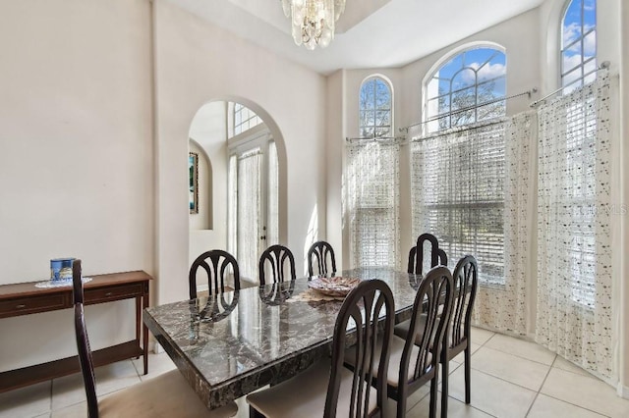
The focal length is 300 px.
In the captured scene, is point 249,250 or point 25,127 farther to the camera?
point 249,250

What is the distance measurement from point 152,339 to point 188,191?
1.37 m

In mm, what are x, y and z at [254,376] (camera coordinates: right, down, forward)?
(-212, 587, 1068)

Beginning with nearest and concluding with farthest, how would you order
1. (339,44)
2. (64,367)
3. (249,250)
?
(64,367) → (339,44) → (249,250)

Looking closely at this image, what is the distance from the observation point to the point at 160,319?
5.09 feet

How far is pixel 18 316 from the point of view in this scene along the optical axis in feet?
6.68

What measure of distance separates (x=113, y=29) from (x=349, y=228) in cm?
314

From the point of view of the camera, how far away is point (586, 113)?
7.65ft

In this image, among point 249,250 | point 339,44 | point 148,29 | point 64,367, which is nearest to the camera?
point 64,367

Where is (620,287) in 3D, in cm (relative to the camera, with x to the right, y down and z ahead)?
(208, 54, 207)

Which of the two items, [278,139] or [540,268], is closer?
[540,268]

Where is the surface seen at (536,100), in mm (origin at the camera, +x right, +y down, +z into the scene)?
(2083, -1020, 2865)

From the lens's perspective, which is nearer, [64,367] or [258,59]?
[64,367]

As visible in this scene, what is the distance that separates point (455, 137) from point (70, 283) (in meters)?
3.72

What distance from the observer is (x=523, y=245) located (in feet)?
9.55

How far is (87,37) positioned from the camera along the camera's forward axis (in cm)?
245

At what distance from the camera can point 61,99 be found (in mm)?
2338

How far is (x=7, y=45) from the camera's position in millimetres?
2143

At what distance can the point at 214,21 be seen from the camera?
9.93ft

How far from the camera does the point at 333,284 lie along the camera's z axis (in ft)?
6.83

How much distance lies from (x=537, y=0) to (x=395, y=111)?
1.69 metres

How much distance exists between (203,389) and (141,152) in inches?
92.2

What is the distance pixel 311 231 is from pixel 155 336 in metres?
2.67
